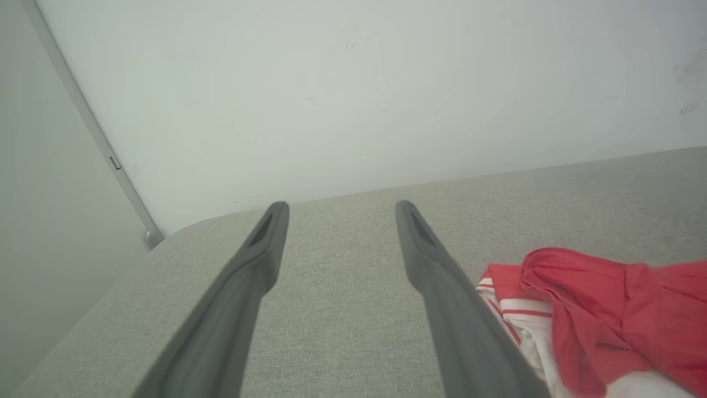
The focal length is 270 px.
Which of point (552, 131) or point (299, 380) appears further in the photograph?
point (552, 131)

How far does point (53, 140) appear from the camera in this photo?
563 millimetres

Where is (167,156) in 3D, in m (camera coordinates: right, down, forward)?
(-0.493, -0.087, 0.705)

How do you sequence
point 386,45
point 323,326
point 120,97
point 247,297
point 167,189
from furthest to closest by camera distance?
point 167,189
point 120,97
point 386,45
point 323,326
point 247,297

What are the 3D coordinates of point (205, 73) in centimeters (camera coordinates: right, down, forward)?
(-33.9, -26.3, 60.8)

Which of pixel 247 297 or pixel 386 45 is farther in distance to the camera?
pixel 386 45

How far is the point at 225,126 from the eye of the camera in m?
0.661

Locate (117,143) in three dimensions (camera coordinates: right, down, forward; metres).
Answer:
(-0.628, -0.119, 0.695)

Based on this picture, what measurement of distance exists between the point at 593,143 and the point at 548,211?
1.497 feet

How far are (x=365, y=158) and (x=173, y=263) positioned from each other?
44.9cm

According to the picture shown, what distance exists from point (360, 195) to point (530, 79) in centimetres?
45.3

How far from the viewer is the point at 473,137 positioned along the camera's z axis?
0.634 metres

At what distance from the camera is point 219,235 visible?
450 millimetres

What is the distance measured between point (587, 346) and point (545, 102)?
59.9cm

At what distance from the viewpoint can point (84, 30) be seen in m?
0.574

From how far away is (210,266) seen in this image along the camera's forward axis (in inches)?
14.42

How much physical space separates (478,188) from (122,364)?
49.0cm

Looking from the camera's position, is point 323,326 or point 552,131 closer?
point 323,326

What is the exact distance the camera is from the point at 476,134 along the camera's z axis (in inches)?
24.84

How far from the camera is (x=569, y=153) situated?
63.9cm

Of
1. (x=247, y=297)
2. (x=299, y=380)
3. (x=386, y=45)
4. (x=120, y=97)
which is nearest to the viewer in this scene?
(x=247, y=297)

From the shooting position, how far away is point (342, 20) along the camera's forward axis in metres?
0.549

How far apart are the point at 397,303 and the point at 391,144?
45.5 centimetres
